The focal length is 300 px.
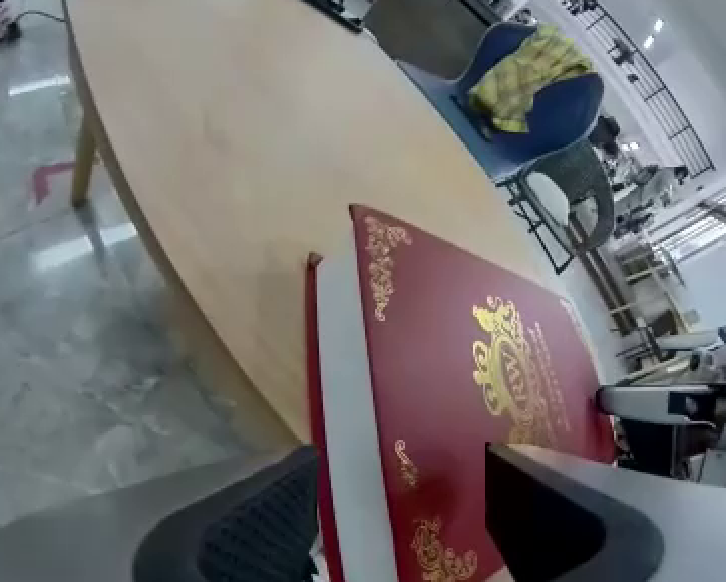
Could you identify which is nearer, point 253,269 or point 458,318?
point 458,318

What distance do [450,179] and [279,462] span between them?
1.233ft

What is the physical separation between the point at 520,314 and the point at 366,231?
9.7 cm

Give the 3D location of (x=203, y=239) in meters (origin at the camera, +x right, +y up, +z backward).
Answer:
(-0.079, 0.025, -0.144)

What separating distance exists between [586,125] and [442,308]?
3.204 feet

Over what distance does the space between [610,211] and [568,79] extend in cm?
61.6

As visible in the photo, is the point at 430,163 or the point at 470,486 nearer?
the point at 470,486

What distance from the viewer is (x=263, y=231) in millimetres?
168

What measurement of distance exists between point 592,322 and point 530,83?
230.4cm

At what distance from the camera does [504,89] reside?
0.754m

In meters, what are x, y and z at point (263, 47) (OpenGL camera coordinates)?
(-0.110, 0.252, -0.266)

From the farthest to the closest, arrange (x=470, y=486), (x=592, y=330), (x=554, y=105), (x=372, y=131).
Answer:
(x=592, y=330) → (x=554, y=105) → (x=372, y=131) → (x=470, y=486)

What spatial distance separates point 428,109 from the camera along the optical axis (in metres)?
0.467

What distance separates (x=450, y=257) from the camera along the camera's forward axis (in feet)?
0.454

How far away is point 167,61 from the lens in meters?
0.182

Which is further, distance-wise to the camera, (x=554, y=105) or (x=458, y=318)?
(x=554, y=105)

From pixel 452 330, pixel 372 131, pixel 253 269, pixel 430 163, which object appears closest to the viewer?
pixel 452 330

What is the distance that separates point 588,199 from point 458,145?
1031mm

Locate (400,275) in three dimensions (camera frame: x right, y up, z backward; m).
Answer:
(0.015, 0.006, -0.121)

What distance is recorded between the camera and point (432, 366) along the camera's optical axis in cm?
10.9

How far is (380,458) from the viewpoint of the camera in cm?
8.8

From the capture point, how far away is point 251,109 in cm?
21.1

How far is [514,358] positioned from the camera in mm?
133
